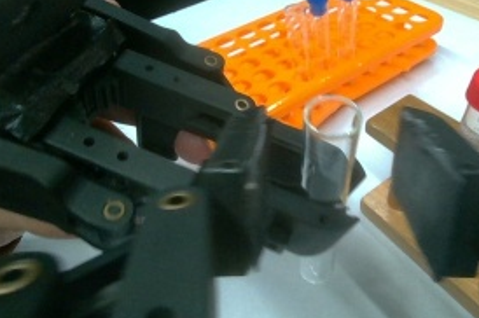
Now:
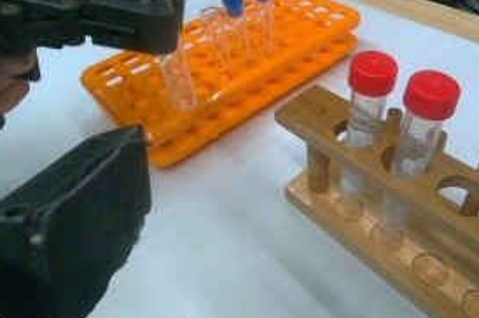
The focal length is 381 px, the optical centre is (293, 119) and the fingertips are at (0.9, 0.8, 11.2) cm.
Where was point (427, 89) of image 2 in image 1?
out of view
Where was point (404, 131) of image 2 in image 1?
out of view
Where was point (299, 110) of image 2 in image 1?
[393, 122]
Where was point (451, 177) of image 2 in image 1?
out of view
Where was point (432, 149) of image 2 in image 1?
out of view
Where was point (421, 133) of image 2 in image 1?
out of view
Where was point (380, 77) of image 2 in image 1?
out of view
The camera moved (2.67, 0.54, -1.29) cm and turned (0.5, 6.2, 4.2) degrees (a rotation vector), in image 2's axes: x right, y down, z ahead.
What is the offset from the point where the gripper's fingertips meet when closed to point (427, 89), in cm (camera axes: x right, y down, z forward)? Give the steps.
Same point in image 1: out of view, so can't triangulate
Estimated depth: about 14.8 cm
Right of the camera = (x - centre x) * depth / focal length = (427 - 293) * 14.8 / 381 = 5.2 cm
Down from the camera = (y - centre y) * depth / focal length = (89 - 119) * 14.8 / 381 = -1.2 cm
Offset = (right, down, depth) - fingertips = (5.2, -1.2, 14.8) - (0.9, 0.8, 11.2) = (4.3, -2.0, 3.6) cm
Would the fingertips close on that exact spot? no
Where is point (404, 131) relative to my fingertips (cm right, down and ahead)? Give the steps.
Same point in image 1: out of view, so can't triangulate
Estimated depth: about 16.6 cm
Right of the camera = (x - centre x) * depth / focal length = (404 - 293) * 16.6 / 381 = 4.8 cm
Down from the camera = (y - centre y) * depth / focal length = (131 - 119) * 16.6 / 381 = 0.5 cm
Offset = (right, down, depth) - fingertips = (4.8, 0.5, 16.6) - (0.9, 0.8, 11.2) = (3.9, -0.3, 5.4) cm
Would the fingertips close on that exact spot? no
